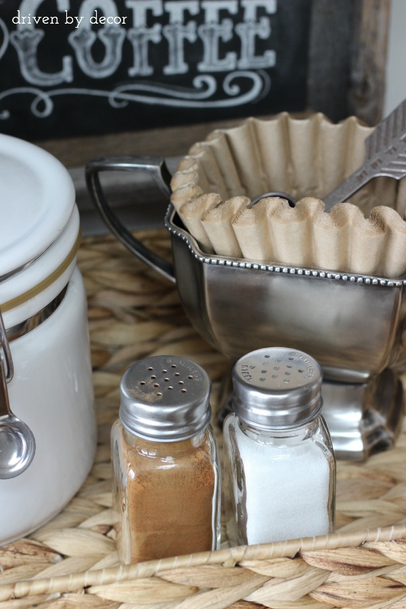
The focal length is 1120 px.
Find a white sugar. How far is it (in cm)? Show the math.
Pixel: (284, 489)
Opposite edges: (272, 444), (296, 536)
Span in pixels = √((296 − 272)² + (536 − 444)²) = 95 px
Physical span ≈ 4.5 cm
Distance = focal length × physical span ÷ span in pixels = 1120 × 4.5 ÷ 95 = 53.1 cm
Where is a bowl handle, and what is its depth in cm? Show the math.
Pixel: (111, 217)
Opposite edges: (114, 156), (171, 281)
Span in pixels = √((171 − 114)² + (281 − 156)²) = 137 px
Physical span ≈ 8.0 cm
Distance = focal length × physical span ÷ span in pixels = 1120 × 8.0 ÷ 137 = 65.4 cm
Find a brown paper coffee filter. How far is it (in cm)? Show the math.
Pixel: (224, 226)
Opposite edges: (222, 254), (226, 201)
Span in pixels = √((226 − 222)² + (254 − 201)²) = 53 px
Physical span ≈ 2.7 cm
Distance = focal length × physical span ÷ span in pixels = 1120 × 2.7 ÷ 53 = 57.1 cm
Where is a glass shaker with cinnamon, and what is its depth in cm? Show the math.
Pixel: (164, 461)
Opposite edges: (164, 357), (166, 556)
Span in pixels = √((166 − 164)² + (556 − 357)²) = 199 px
Physical span ≈ 9.3 cm
Distance = focal length × physical span ÷ span in pixels = 1120 × 9.3 ÷ 199 = 52.3 cm
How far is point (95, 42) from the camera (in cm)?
73.6
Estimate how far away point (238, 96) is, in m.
0.784
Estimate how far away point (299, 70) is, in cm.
78.6
